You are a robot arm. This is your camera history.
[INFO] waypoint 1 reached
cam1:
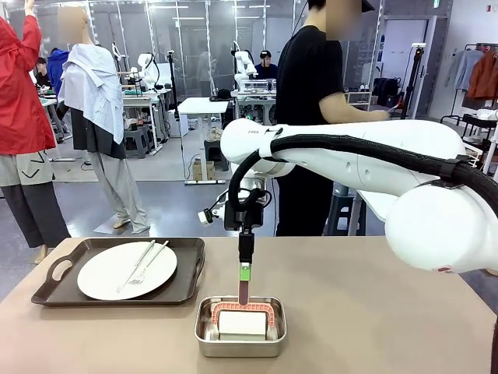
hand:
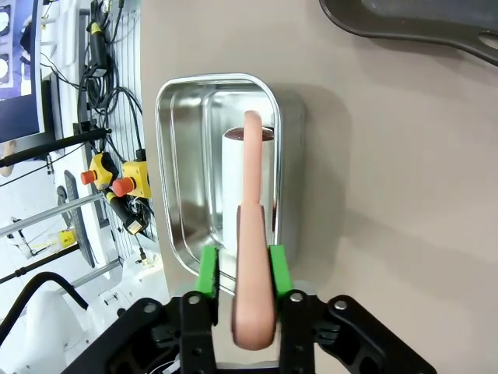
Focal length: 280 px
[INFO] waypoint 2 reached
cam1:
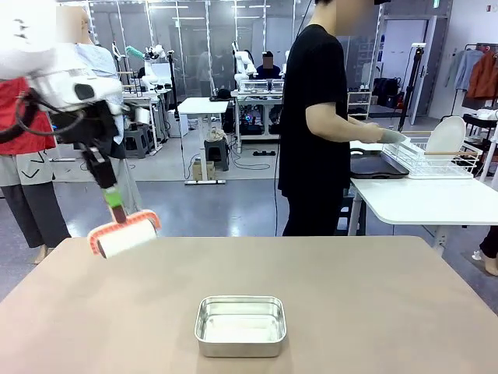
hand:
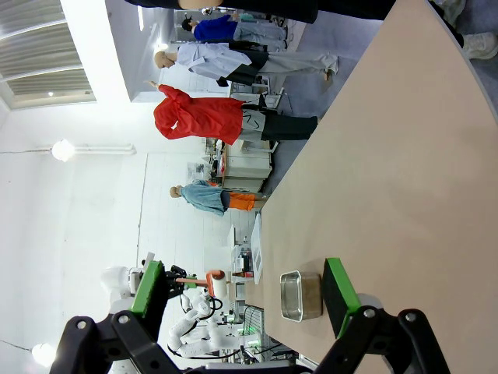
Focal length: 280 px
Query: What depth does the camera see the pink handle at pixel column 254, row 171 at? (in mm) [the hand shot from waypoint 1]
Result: roughly 171 millimeters
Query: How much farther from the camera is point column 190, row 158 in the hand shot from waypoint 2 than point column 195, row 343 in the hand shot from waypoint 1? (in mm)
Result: 5380 millimeters
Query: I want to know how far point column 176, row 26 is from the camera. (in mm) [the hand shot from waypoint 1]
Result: roughly 266 millimeters
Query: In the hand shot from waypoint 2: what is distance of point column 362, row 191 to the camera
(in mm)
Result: roughly 491 millimeters
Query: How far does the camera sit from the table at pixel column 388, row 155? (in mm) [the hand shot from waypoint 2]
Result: roughly 410 millimeters
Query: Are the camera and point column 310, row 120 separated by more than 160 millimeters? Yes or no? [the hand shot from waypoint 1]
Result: yes
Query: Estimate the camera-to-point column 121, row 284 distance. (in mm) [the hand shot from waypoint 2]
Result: roughly 847 millimeters
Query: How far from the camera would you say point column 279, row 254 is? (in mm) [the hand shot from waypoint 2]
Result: roughly 1014 millimeters
